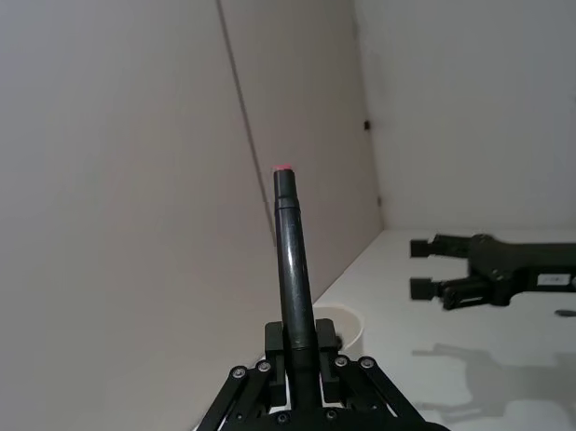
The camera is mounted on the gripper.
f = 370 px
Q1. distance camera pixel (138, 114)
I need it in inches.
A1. About 14.4 in

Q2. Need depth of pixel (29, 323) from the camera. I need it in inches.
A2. About 11.3 in

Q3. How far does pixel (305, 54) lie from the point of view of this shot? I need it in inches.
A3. About 24.5 in

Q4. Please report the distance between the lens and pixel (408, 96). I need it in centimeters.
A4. About 75.8 cm

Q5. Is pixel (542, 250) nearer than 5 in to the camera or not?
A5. No

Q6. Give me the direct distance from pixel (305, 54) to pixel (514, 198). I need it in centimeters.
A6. About 49.1 cm

